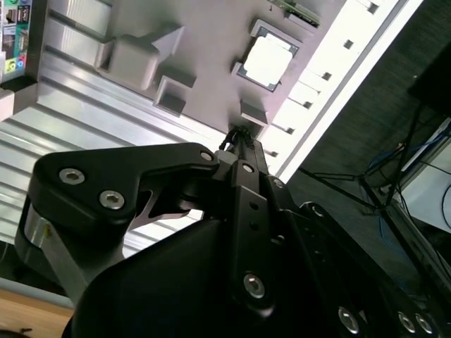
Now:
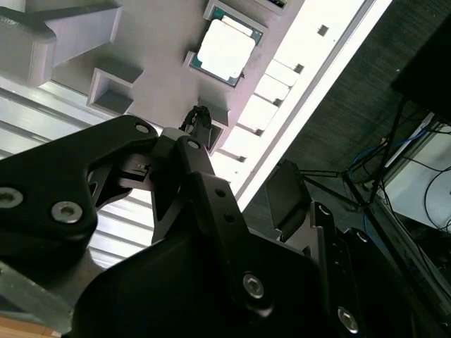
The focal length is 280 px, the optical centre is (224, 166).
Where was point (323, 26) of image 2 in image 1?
[348, 41]
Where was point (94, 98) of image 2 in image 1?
[159, 100]
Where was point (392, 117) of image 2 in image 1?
[409, 123]
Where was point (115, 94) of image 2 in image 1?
[172, 96]
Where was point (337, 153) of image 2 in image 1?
[353, 158]
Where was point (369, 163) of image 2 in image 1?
[386, 167]
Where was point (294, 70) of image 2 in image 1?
[323, 77]
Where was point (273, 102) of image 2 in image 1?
[303, 105]
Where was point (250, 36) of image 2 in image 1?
[288, 50]
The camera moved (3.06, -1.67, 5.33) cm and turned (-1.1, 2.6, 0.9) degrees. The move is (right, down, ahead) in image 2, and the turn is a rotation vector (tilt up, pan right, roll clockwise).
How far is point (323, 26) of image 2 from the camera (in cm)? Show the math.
In image 1: (348, 41)
Lens distortion: small
Corrected for the turn = (348, 41) rotated by (1.1, -2.6, -0.9) degrees = (332, 35)
Shift in x = 332 - 323 = 9 px, too small to triangulate
Estimated depth: about 25.9 cm
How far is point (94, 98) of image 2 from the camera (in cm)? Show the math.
In image 1: (159, 100)
Lens distortion: small
Corrected for the turn = (159, 100) rotated by (1.1, -2.6, -0.9) degrees = (144, 95)
Shift in x = 144 - 94 = 50 px
Pixels from centre = 144 - 224 = -80 px
Depth = (focal length * move right - pixels from centre * move ahead) / shift = (280 * 3.06 - (-80) * 5.33) / 50 = (856.8 - (-426.4)) / 50 = 1283.2 / 50 = 25.7 cm
